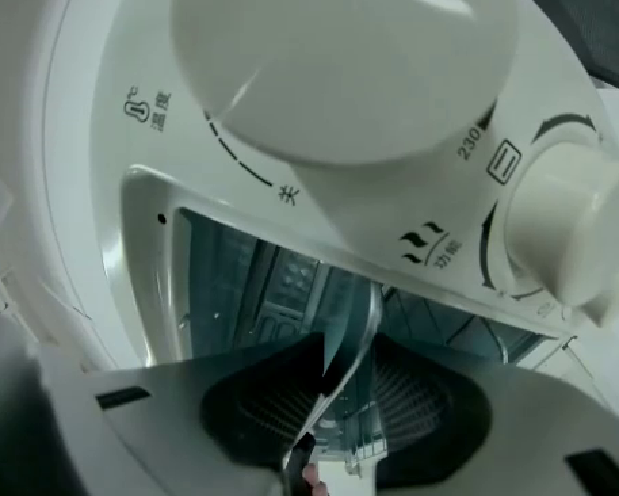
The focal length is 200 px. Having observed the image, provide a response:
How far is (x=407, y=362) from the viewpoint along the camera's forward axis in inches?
2.61

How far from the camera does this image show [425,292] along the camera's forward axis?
0.171 feet

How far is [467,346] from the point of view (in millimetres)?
151

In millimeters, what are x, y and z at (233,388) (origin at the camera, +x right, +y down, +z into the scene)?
(-25, 43, 57)

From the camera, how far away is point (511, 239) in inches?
1.29

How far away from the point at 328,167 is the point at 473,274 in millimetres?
43

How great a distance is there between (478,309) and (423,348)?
3.1 centimetres

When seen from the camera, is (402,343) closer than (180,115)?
No

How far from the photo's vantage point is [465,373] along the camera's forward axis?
52 millimetres

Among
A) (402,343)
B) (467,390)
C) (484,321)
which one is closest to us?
(467,390)

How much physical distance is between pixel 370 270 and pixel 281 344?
0.194 ft

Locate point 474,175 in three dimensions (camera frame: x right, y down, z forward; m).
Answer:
(0.030, -0.013, 0.029)

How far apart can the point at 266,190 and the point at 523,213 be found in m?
0.053

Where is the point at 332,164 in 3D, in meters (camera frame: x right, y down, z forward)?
(0.004, -0.014, 0.032)

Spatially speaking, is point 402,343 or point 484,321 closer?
point 402,343

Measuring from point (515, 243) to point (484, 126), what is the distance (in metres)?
0.028

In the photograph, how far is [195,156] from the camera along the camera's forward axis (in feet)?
0.112

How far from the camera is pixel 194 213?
57 millimetres

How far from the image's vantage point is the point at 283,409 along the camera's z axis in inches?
2.91

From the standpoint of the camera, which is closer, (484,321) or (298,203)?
(298,203)

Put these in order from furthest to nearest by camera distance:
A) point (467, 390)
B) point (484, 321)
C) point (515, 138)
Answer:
1. point (484, 321)
2. point (467, 390)
3. point (515, 138)

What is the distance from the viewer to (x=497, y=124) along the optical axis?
0.076 feet
